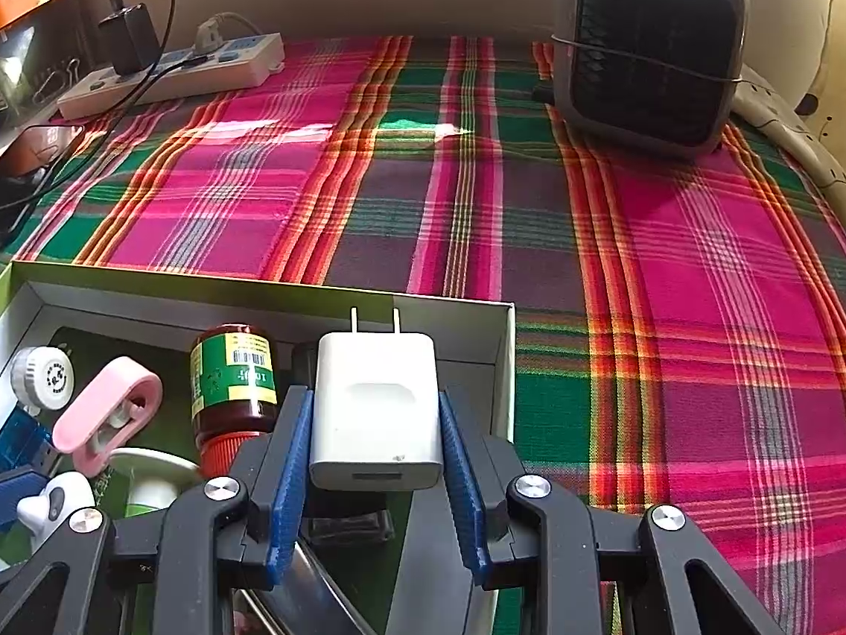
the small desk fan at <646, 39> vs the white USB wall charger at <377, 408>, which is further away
The small desk fan.
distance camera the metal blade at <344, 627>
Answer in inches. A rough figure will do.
About 4 inches.
